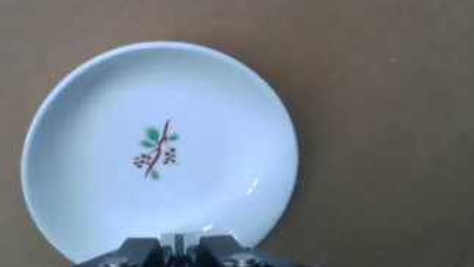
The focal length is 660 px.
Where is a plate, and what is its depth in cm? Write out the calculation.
Location: (160, 156)
Opposite edges: (22, 160), (294, 135)
Size in the image = sqrt((294 - 22)**2 + (160 - 135)**2) = 273 px
True size ~ 9.6 cm
Depth = focal length * true size / size in the image = 660 * 9.6 / 273 = 23.2 cm
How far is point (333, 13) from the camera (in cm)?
24.9
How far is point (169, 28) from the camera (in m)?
0.243
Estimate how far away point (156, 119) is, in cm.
23.7
